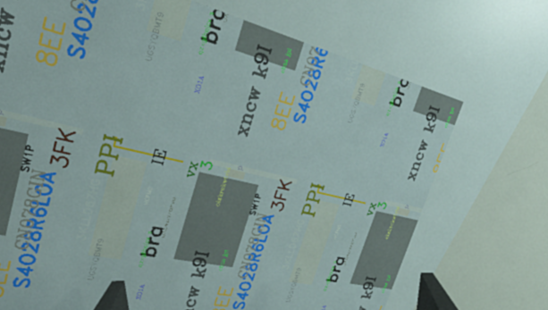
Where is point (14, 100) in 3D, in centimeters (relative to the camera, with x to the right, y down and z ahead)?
(-11.0, -2.3, 21.6)

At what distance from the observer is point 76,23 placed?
21.7cm

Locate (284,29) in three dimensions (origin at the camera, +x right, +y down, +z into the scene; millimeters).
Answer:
(5, -62, 249)

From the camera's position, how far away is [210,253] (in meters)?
0.27

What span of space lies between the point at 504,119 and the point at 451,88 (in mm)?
48

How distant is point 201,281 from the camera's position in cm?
26.7

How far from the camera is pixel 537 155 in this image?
331 millimetres

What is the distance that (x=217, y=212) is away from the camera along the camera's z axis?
0.26 meters

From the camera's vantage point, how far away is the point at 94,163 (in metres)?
0.23

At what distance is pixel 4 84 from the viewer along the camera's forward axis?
0.21 m

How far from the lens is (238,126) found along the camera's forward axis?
0.25 metres

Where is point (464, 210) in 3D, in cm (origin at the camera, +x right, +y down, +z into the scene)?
(12.4, 3.6, 32.0)

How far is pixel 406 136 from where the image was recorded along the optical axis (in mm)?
289

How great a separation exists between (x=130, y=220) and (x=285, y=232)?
3.31 inches
